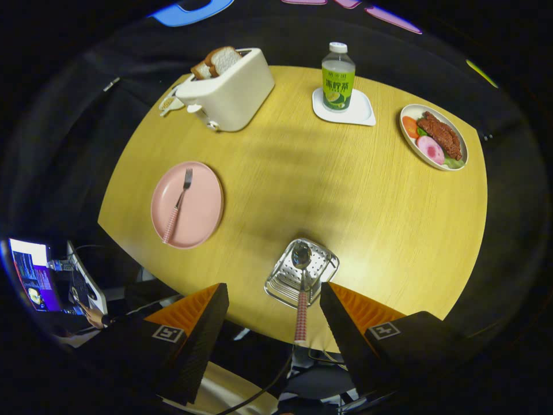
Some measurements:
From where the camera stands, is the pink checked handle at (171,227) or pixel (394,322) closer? pixel (394,322)
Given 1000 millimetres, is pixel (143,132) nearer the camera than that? yes
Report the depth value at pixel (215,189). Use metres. 0.381 metres
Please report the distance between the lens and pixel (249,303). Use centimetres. 33.0 centimetres
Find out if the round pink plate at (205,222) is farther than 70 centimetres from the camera no
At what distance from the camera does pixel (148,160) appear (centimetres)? 46.4 centimetres
